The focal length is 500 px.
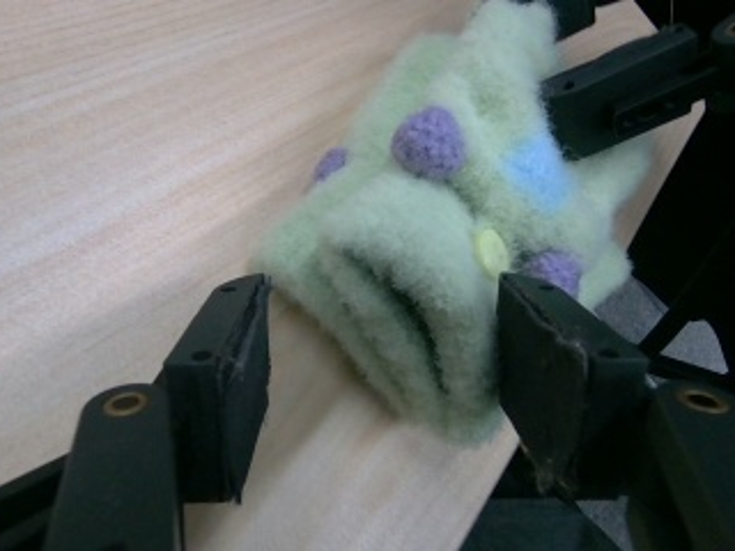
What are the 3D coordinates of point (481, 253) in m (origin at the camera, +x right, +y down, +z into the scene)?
(0.021, -0.004, 0.094)

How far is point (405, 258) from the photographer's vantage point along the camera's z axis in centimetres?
8.6

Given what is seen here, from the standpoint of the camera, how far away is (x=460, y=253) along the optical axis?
0.091 metres

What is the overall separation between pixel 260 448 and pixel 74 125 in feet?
0.274

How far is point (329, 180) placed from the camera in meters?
0.104

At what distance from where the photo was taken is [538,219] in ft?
0.326

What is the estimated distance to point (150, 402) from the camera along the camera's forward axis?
0.208 feet

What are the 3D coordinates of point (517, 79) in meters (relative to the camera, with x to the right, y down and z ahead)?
(0.031, -0.041, 0.105)

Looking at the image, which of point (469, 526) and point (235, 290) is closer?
point (235, 290)

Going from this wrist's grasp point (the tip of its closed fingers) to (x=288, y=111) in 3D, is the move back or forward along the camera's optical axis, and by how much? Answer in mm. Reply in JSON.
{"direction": "forward", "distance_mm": 29}

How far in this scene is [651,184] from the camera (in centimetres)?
23.2

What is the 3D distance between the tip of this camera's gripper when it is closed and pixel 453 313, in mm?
28

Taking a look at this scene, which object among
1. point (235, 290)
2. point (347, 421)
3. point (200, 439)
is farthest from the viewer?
point (347, 421)

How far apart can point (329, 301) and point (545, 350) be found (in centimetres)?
4.2

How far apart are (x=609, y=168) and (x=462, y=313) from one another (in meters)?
0.064

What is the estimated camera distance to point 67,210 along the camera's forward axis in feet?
0.335

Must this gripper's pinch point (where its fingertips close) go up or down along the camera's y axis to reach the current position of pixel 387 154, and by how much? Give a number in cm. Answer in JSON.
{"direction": "up", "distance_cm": 3.2}

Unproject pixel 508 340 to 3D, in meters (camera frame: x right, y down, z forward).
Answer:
(0.025, 0.012, 0.089)

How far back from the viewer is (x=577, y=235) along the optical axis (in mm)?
103

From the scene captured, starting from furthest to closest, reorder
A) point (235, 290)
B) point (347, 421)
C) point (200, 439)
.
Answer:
point (347, 421)
point (235, 290)
point (200, 439)

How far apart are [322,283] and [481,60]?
57 millimetres

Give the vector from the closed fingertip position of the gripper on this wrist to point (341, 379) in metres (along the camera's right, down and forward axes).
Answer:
(-0.011, 0.018, 0.007)

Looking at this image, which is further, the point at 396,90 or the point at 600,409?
the point at 396,90

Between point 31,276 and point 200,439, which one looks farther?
point 31,276

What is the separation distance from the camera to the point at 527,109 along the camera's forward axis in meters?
0.105

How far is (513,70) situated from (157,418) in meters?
0.094

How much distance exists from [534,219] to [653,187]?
0.168 meters
